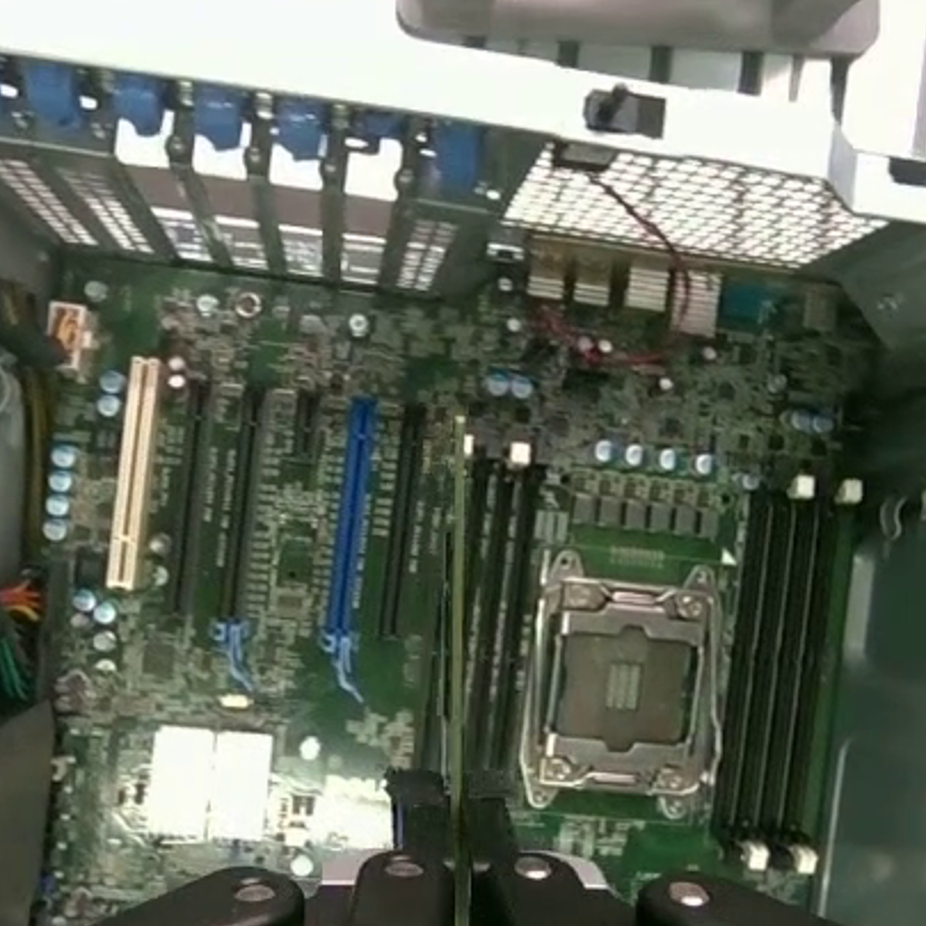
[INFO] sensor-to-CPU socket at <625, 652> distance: 36.1 cm.
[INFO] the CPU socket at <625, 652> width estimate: 7.8 cm.
